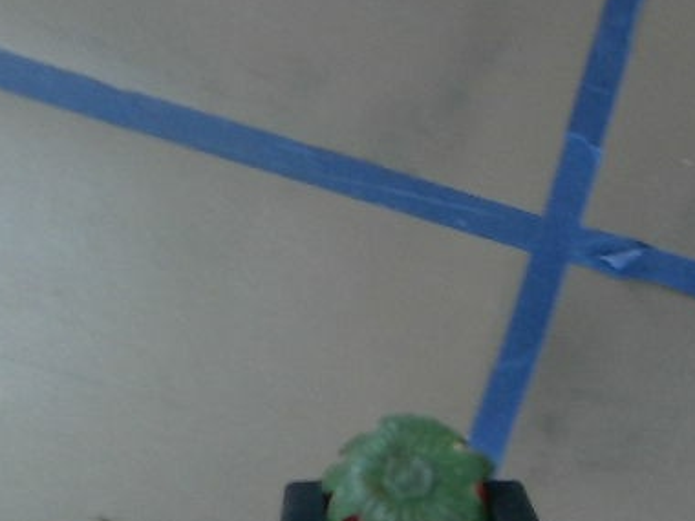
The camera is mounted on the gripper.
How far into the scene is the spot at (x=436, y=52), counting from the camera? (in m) Approximately 0.218 m.
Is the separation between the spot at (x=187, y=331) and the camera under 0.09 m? No
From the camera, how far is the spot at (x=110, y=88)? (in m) Depth: 0.223 m.
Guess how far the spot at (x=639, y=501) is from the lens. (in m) Maybe 0.234 m.
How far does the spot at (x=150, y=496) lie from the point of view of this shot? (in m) The depth is 0.239 m.
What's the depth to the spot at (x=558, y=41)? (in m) That's 0.217 m.
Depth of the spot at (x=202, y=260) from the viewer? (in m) I'd say 0.229 m.
